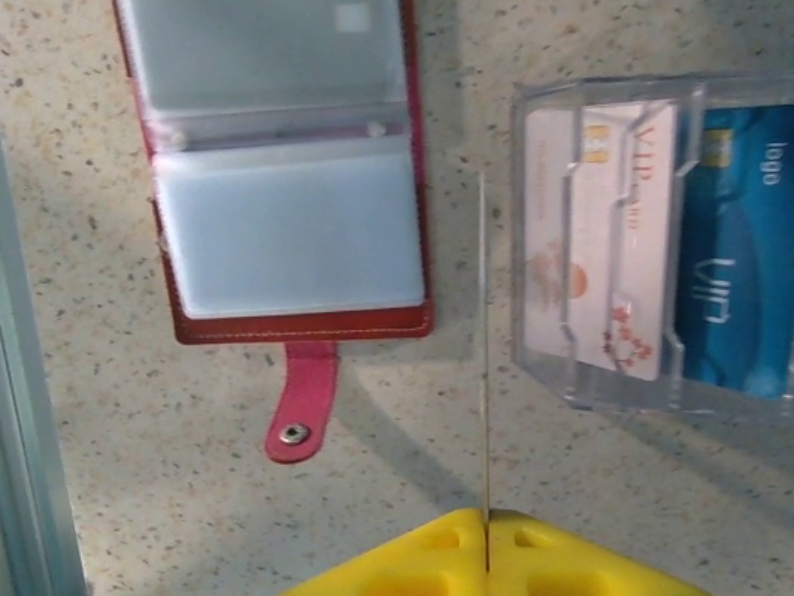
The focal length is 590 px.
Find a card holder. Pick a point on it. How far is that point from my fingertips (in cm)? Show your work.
Where the fingertips would meet: pixel (488, 539), depth ≈ 9.3 cm
Card holder: pixel (273, 70), depth ≈ 20.1 cm
Ahead = object depth − fingertip depth = 20.1 − 9.3 = 10.8 cm
Right of the fingertips ≈ -7.3 cm
Down from the fingertips ≈ -12.2 cm
Distance = √(ahead² + right² + down²) = √(10.8² + (-7.3)² + (-12.2)²) = 17.9 cm
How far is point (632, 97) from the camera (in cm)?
17.7
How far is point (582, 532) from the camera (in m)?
0.259
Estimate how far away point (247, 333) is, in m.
0.230
